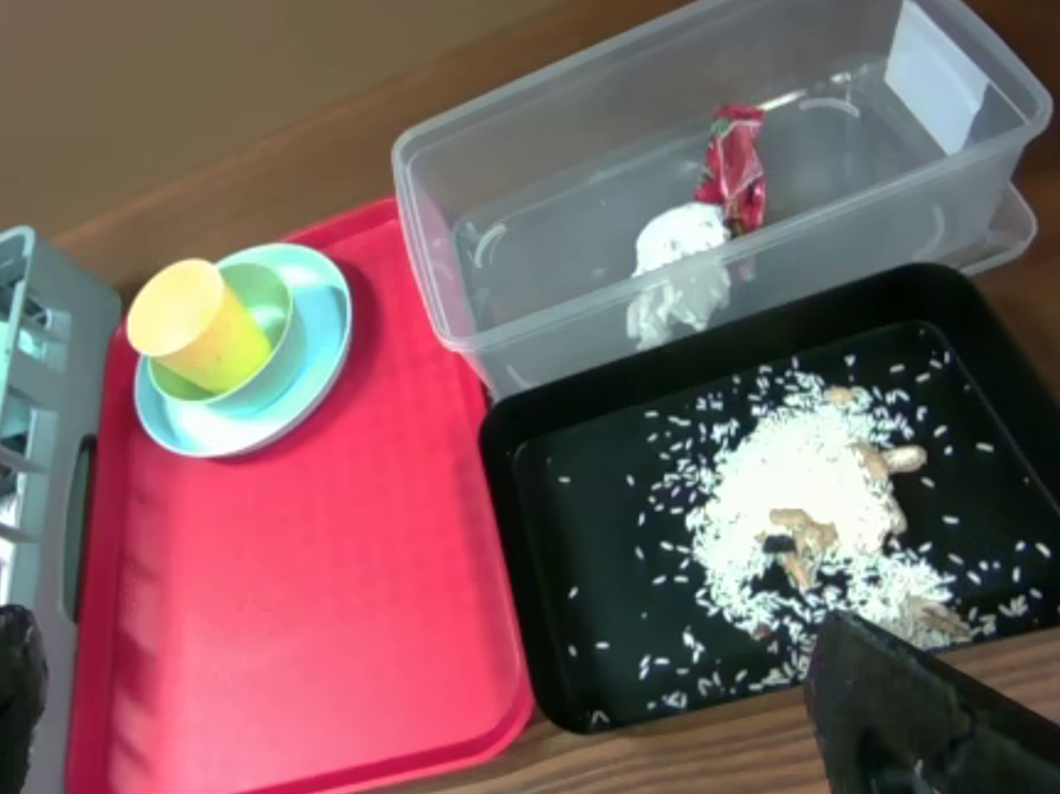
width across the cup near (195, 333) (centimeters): 6.8
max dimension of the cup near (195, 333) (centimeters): 9.6
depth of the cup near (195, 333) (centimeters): 51.5
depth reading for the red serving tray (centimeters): 46.7
